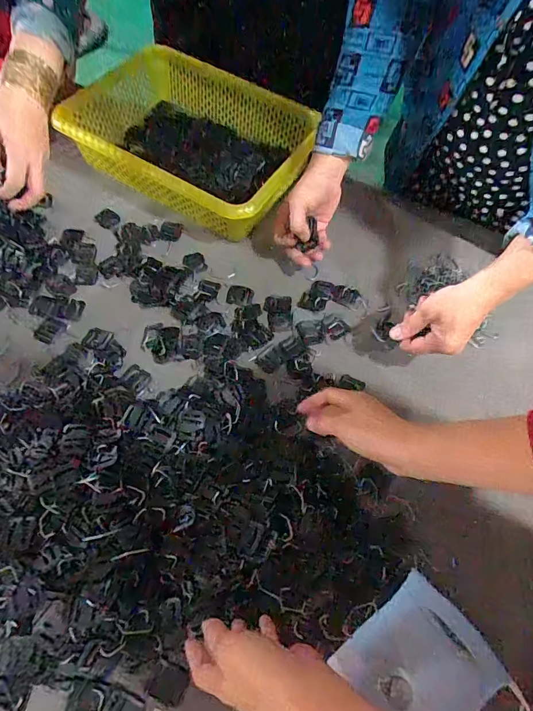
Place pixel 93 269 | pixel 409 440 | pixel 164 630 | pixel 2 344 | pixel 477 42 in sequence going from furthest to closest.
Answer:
pixel 93 269 > pixel 2 344 > pixel 477 42 > pixel 164 630 > pixel 409 440

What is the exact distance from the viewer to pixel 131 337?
550mm

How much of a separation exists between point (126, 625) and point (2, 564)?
13.8 centimetres

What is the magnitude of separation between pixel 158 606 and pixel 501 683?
328 millimetres

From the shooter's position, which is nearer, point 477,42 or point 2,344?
point 477,42

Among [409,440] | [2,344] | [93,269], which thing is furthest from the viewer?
[93,269]

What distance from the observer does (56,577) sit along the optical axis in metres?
0.400

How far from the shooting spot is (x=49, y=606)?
39.4cm

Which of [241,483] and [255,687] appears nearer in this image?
[255,687]

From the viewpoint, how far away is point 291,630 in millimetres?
404

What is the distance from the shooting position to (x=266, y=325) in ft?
1.869

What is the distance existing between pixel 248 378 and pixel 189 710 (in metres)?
0.335

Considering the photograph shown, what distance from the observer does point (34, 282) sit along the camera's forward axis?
578mm

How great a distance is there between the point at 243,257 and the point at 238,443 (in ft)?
0.946

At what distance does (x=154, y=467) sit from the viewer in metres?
0.442

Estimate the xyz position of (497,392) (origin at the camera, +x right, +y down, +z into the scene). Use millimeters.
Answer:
(302, 48, 540)

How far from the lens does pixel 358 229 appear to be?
65.1 cm

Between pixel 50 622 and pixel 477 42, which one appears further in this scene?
pixel 477 42

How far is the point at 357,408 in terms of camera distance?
15.57 inches

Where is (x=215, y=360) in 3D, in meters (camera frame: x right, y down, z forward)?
(-0.066, 0.006, 0.533)

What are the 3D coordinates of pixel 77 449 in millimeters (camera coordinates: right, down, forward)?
(-205, 102, 446)

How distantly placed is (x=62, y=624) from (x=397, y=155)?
0.761 metres

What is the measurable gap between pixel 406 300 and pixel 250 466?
1.096ft
